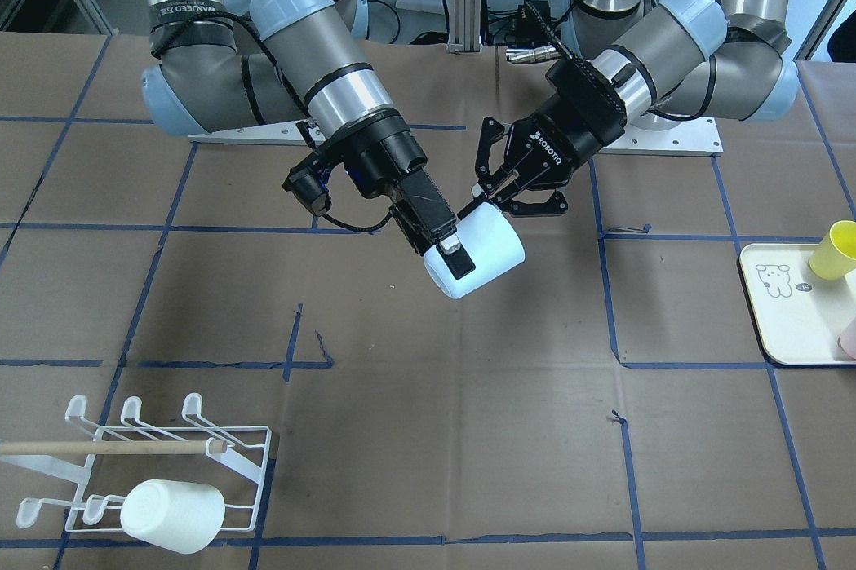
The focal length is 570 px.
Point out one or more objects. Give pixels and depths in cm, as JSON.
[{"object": "wooden rack rod", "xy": [205, 445], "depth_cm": 60.7}, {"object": "yellow plastic cup", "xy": [849, 245], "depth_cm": 93.8}]
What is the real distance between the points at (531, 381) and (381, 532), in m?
0.288
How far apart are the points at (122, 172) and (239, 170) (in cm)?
19.6
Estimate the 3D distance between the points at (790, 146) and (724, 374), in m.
0.517
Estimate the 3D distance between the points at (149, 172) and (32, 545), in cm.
59.9
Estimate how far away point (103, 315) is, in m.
0.865
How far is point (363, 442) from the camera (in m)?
0.791
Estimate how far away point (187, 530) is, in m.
0.615
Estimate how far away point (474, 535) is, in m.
0.739
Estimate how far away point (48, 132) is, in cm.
103.9
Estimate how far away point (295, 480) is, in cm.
76.4
